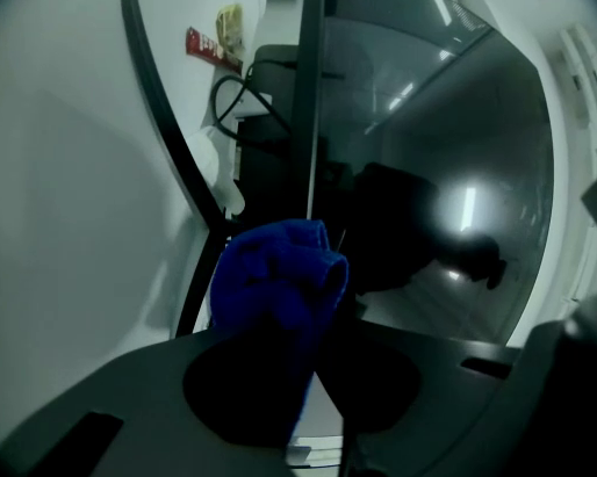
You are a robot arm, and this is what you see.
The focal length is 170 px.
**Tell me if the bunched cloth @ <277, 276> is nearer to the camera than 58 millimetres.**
nope

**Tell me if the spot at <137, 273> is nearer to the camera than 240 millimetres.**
yep

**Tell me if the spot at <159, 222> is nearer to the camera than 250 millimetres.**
yep

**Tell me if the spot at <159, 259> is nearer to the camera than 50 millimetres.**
nope

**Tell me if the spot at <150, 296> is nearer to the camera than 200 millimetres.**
yep

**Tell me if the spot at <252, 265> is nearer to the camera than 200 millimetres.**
yep

